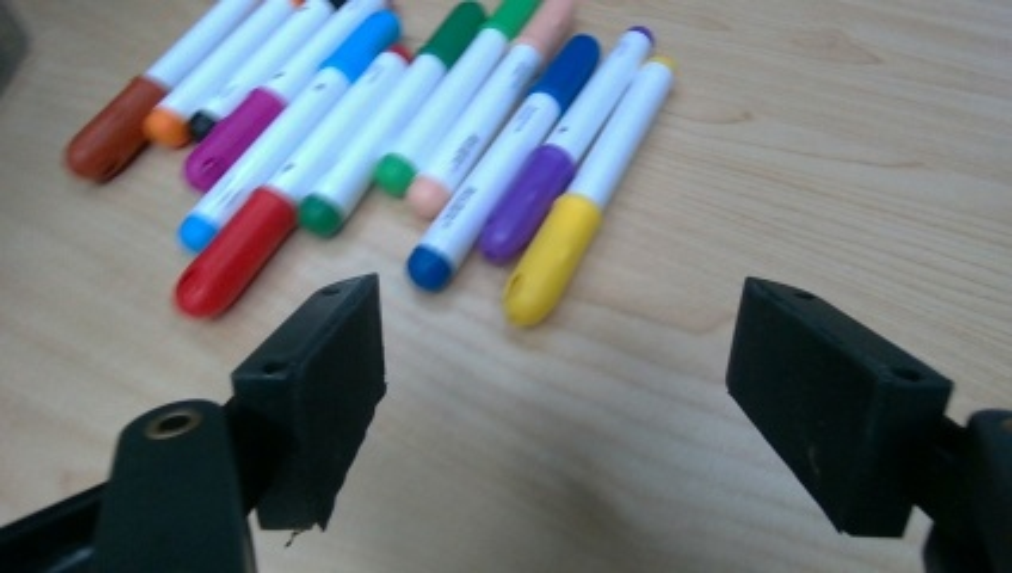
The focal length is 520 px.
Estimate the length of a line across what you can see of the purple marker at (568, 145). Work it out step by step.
Physical size: about 1.4 cm
Edge pixels: (552, 134), (583, 155)
Apparent size = sqrt((583 - 552)^2 + (155 - 134)^2) = 37 px
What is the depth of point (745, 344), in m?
0.095
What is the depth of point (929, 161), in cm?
20.1
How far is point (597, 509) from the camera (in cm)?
13.5
